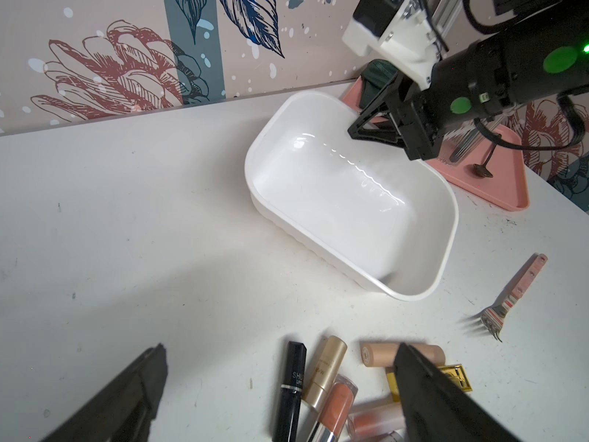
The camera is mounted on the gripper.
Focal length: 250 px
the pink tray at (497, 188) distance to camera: 48.5 cm.
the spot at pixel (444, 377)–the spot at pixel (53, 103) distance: 55.9 cm.
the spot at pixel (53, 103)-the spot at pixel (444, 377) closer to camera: The spot at pixel (444, 377).
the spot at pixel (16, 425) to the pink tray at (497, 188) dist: 70.3 cm.
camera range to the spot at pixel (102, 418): 6.1 cm.
